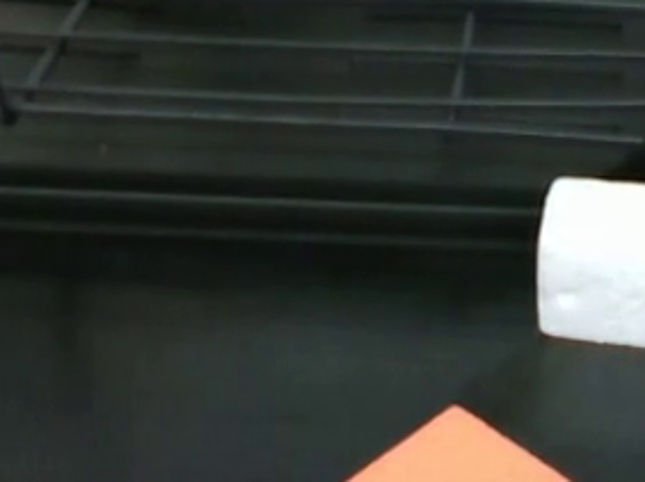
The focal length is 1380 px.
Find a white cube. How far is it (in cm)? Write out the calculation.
Pixel: (609, 254)
Edges: (599, 341), (617, 184)
Size in pixels = sqrt((617 - 599)**2 + (341 - 184)**2) = 158 px
Real size ~ 4.2 cm
Distance from the camera = focal length * real size / size in pixels = 1380 * 4.2 / 158 = 36.7 cm
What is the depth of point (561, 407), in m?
0.352
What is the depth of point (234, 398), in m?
0.352
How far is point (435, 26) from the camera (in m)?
0.473
